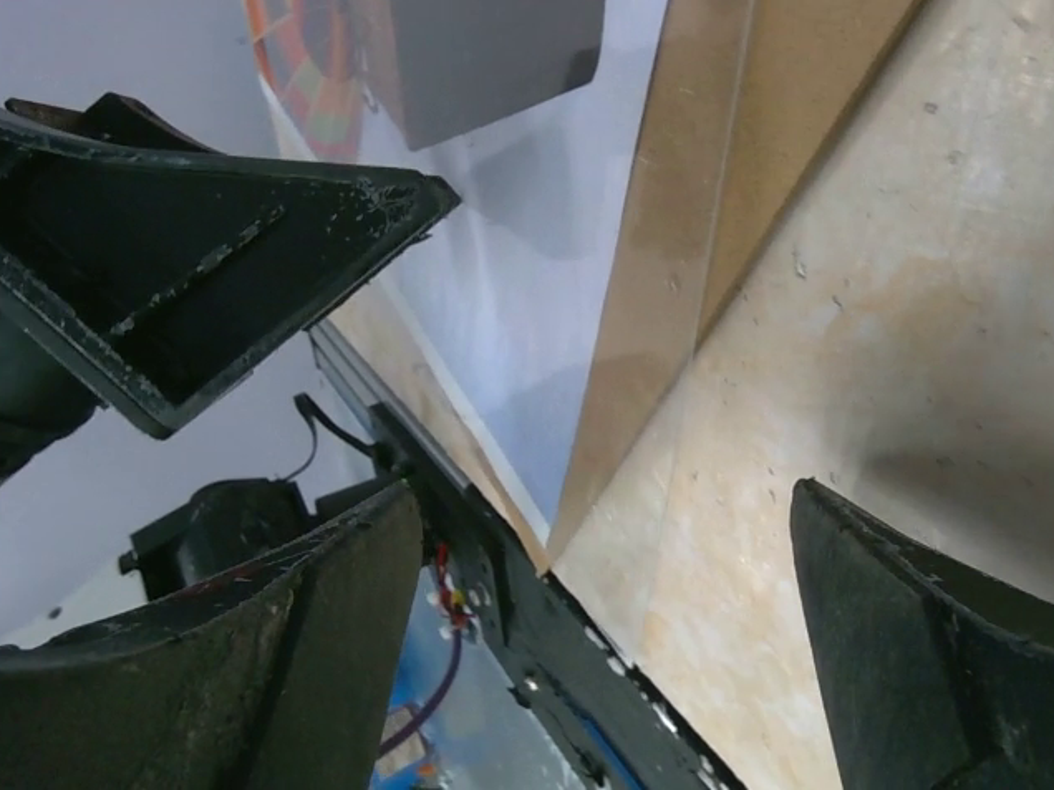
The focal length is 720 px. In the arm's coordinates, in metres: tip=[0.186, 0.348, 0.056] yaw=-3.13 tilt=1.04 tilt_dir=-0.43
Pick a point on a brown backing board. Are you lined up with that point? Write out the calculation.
Brown backing board: pixel (701, 161)
Going straight down, the gripper lands at: (760, 438)
Error right in the image ≈ -0.019 m
Error up in the image ≈ 0.061 m
Image right, in the arm's axes = (cos(yaw), sin(yaw)) = (cos(-3.13), sin(-3.13)) = (-1.000, -0.012)
Image up, in the arm's axes = (-sin(yaw), cos(yaw)) = (0.012, -1.000)
Move = error right · image right + error up · image up = -0.019 · (-1.000, -0.012) + 0.061 · (0.012, -1.000) = (0.020, -0.061) m
Target = tip + move = (0.186, 0.348) + (0.020, -0.061) = (0.206, 0.287) m
Length of the move = √(0.020² + (-0.061)²) = 0.064 m
Lined up (within 0.02 m)? 0.064 ≥ 0.02, so no
